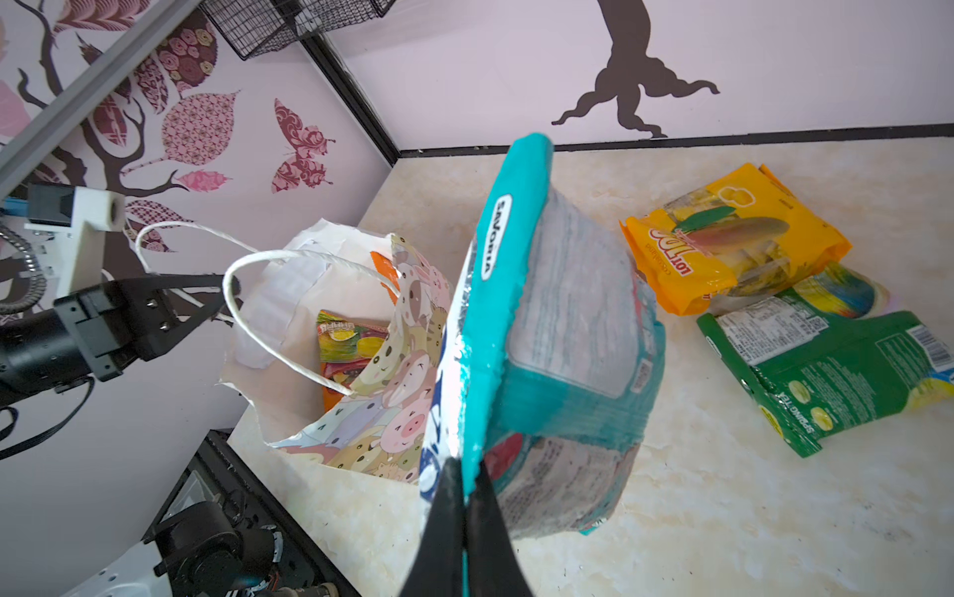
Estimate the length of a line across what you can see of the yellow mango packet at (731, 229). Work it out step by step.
Physical size ≈ 13.3 cm
Edges: (711, 184), (762, 295)
Size in the image = √((762 − 711)² + (295 − 184)²) = 122 px
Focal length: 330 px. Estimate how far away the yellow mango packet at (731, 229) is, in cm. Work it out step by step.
Distance from the camera = focal length × physical size ÷ size in the image = 330 × 13.3 ÷ 122 = 36.0 cm
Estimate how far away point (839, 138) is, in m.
0.438
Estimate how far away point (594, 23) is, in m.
0.488
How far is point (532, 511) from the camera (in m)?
0.103
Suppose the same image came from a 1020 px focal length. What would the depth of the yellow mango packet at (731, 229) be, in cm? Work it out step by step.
Distance from the camera = focal length × physical size ÷ size in the image = 1020 × 13.3 ÷ 122 = 111.2 cm
